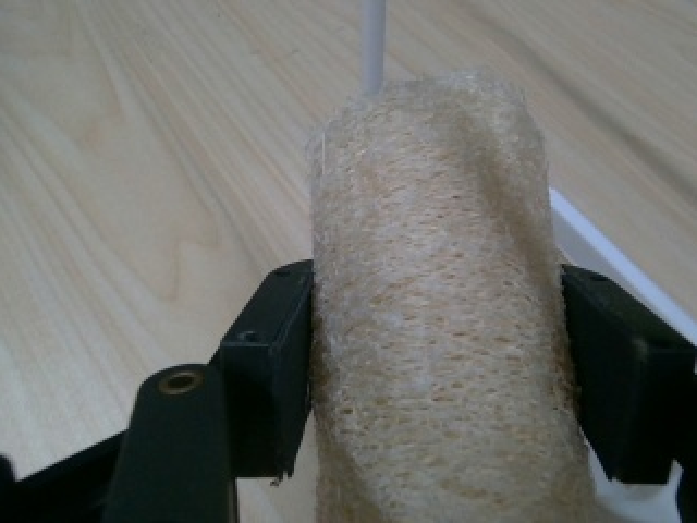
How far does the camera sit from the point at <589, 29>? Answer in centimetres. Number only. Answer: 22.1
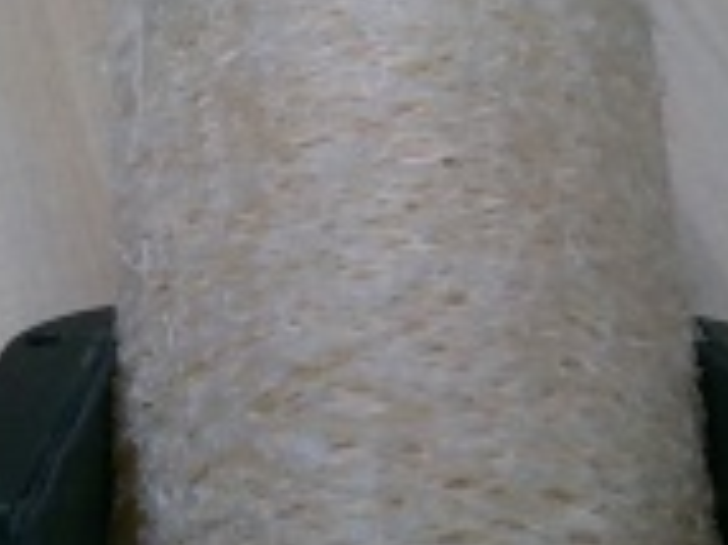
How far does the camera sit from the point at <63, 241>? Answer in centimetres. Number only. Answer: 12.8
